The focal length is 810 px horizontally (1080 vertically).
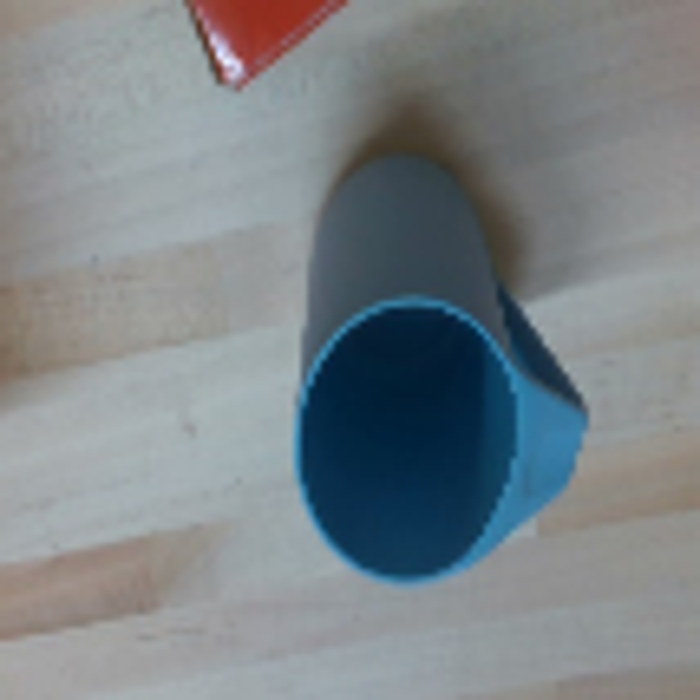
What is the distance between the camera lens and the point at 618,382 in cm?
40.7

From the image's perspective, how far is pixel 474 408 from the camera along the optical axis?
13.75 inches

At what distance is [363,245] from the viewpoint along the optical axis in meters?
0.308

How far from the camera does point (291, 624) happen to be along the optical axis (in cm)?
45.5

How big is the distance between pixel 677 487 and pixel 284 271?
0.223 m

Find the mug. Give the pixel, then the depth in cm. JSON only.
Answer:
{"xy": [428, 421], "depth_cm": 36.3}

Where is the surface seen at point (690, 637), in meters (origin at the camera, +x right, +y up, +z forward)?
(0.191, -0.121, 0.456)

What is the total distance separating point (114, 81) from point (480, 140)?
0.540 feet

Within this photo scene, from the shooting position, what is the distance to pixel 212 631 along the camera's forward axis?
1.497 feet

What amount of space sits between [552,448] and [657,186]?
0.430 ft

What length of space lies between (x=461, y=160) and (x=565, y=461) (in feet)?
0.398

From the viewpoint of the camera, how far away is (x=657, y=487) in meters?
0.426

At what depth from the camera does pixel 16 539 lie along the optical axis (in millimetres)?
438

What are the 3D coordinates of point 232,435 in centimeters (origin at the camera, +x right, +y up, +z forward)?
(-6.1, -3.3, 41.7)

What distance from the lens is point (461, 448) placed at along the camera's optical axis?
1.107 feet
